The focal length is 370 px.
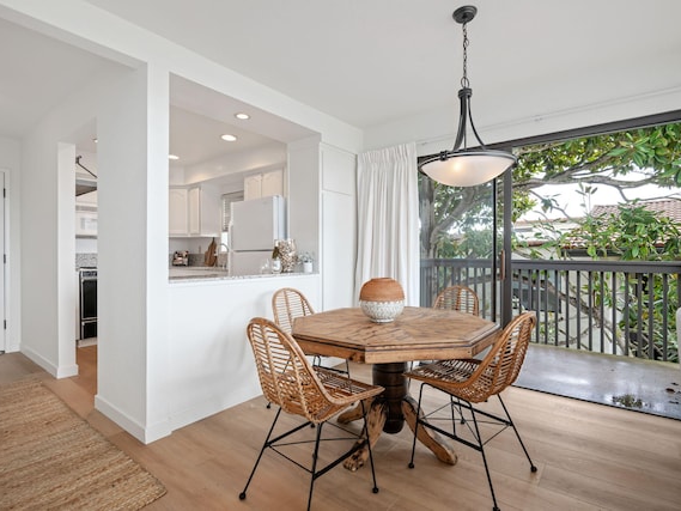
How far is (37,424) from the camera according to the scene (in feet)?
8.22

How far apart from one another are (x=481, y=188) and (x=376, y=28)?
174cm

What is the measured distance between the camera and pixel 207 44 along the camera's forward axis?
245 centimetres

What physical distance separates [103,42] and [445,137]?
272 cm

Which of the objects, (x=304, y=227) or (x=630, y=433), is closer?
(x=630, y=433)

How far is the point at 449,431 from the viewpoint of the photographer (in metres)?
2.36

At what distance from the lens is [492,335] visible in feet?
6.72

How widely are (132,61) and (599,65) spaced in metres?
3.18

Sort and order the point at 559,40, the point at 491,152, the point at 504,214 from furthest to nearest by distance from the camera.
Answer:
the point at 504,214 → the point at 559,40 → the point at 491,152

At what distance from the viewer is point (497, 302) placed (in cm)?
334

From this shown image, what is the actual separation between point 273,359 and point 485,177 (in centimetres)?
161

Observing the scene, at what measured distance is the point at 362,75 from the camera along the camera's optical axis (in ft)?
9.50

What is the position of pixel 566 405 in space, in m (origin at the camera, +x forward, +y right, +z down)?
(2.80, 1.69, 1.12)

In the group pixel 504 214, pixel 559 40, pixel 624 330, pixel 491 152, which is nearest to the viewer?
pixel 491 152

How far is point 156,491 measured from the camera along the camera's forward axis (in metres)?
1.79

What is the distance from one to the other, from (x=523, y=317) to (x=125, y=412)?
2483mm

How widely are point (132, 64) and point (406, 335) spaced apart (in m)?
2.30

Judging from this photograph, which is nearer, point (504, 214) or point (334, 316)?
point (334, 316)

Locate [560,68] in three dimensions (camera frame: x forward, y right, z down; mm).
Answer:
(2784, 1636, -1388)

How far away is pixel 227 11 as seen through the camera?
83.8 inches

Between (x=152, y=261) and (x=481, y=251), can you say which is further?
(x=481, y=251)

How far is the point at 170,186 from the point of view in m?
5.64

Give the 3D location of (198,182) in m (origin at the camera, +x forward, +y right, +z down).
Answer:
(5.48, -2.09, -1.07)
